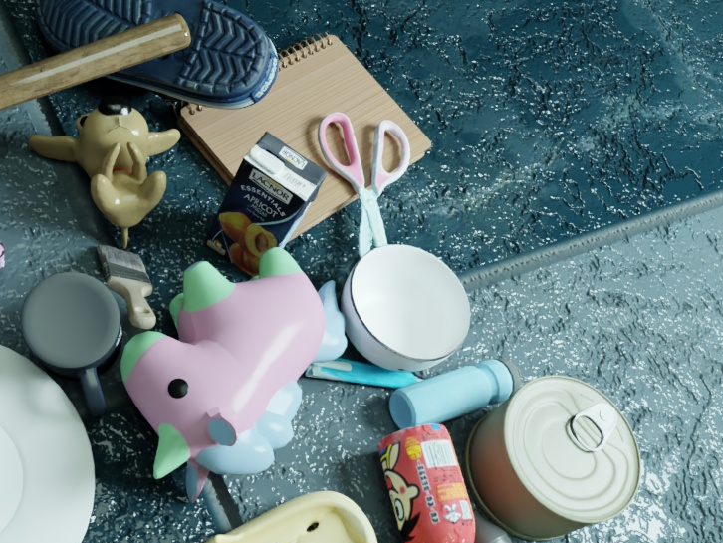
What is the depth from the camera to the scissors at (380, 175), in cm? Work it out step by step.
Opposite edges: (336, 112), (385, 245)
Physical span parallel to the image plane: about 13.4 cm
Span in pixels = sqrt((385 - 336)^2 + (245 - 112)^2) = 142 px
Focal length: about 910 px
Depth = focal length * physical span / span in pixels = 910 * 13.4 / 142 = 85.9 cm
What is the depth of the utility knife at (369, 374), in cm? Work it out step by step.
Opposite edges: (310, 365), (421, 380)
Physical span parallel to the image plane: about 9.8 cm
Span in pixels = sqrt((421 - 310)^2 + (380 - 365)^2) = 112 px
Depth = focal length * physical span / span in pixels = 910 * 9.8 / 112 = 79.6 cm
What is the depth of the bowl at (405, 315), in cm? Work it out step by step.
Opposite edges: (341, 307), (470, 307)
Physical span parallel to the image plane: about 11.4 cm
Span in pixels = 470 - 341 = 129 px
Depth = focal length * physical span / span in pixels = 910 * 11.4 / 129 = 80.4 cm
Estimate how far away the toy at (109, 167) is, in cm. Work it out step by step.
Opposite edges: (28, 139), (127, 247)
Physical span parallel to the image plane: about 12.4 cm
Span in pixels = sqrt((127 - 28)^2 + (247 - 139)^2) = 147 px
Depth = focal length * physical span / span in pixels = 910 * 12.4 / 147 = 76.8 cm
